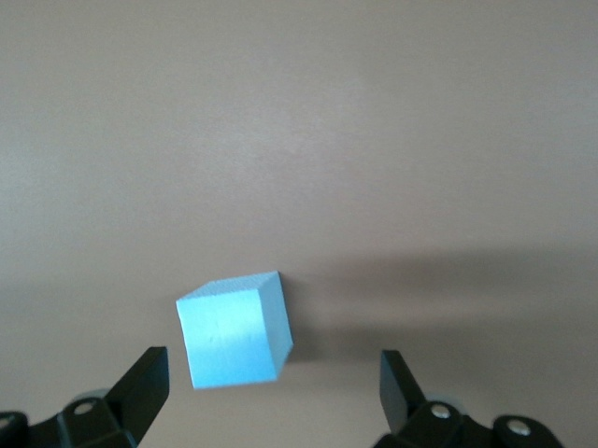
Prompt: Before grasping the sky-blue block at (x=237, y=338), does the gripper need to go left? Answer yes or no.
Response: yes

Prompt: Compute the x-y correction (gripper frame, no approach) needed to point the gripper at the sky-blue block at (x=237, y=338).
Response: left 2.9cm, down 2.0cm

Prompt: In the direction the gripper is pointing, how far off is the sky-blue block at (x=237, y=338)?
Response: 6.5cm

